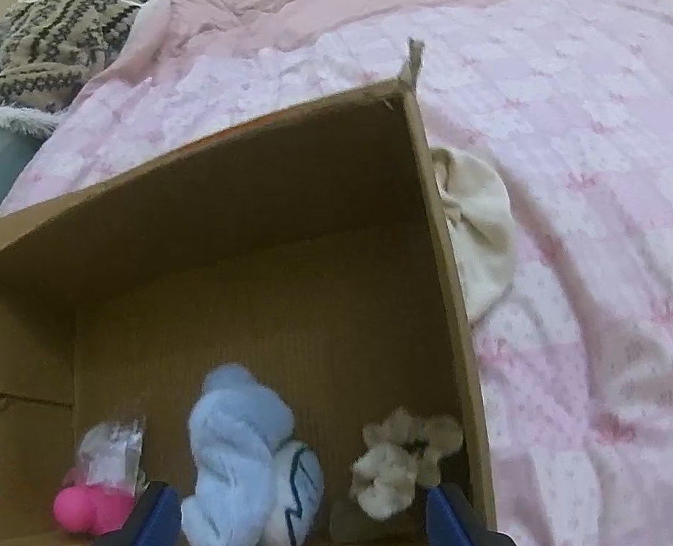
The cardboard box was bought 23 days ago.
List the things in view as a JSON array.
["cardboard box", "light blue plush", "bright pink object", "clear plastic wrapper", "fluffy beige item", "cream fabric item", "pink and white bedspread", "patterned fabric", "gripper fingers"]
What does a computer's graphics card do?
It renders images and sends them to the display.
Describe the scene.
An open cardboard box sits on a pink and white bedspread, with a light blue plush, a bright pink object and a fluffy beige item inside. A cream fabric item lies just outside the box on the right. The tips of a dark blue gripper show at the bottom edge.
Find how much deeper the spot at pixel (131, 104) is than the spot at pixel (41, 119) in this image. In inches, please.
I'd say 4.6 inches.
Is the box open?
Yes, it's open.
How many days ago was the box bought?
The box was bought 23 days ago.
